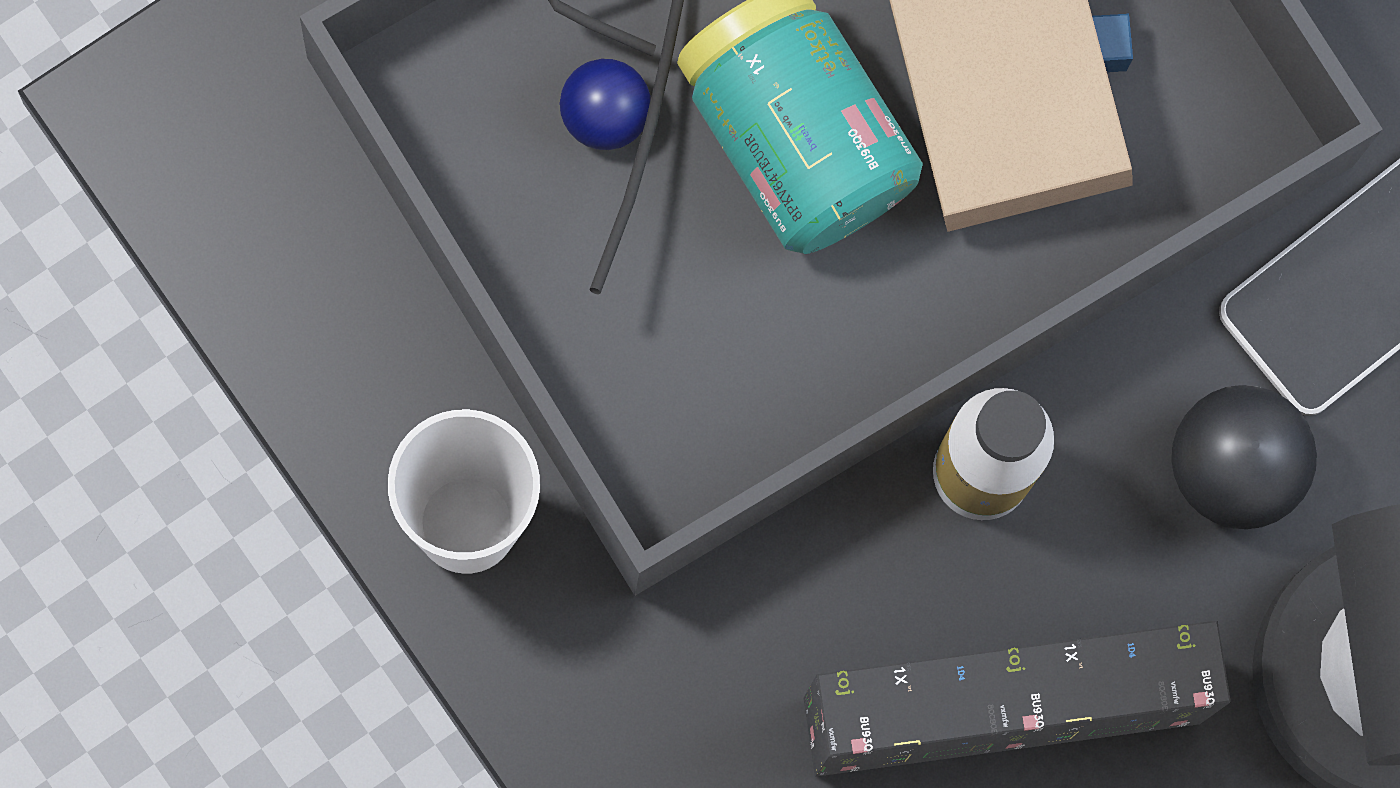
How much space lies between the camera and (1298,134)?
2121 millimetres

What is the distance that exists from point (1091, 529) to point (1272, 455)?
103mm

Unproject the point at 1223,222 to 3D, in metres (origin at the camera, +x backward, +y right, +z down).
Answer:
(-2.037, 0.239, -0.078)

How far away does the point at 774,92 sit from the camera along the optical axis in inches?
80.24

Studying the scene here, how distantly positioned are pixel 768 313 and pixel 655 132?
102 mm

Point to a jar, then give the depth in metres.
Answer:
(799,121), 2.035 metres

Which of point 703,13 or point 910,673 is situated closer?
point 910,673

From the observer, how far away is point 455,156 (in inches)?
82.76

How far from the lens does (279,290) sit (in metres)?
2.090

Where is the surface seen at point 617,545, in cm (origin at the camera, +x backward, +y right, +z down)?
(-201.8, -3.7, 6.9)

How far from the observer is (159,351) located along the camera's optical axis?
280.2 cm

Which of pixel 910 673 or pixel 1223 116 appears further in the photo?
pixel 1223 116

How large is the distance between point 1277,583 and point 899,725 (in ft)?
0.729

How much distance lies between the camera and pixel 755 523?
6.817ft

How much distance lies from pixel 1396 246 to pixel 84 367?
996mm

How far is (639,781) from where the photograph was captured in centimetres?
205.5

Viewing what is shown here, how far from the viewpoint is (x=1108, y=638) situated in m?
1.982

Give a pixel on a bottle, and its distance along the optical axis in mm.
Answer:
(993,453), 1963 mm
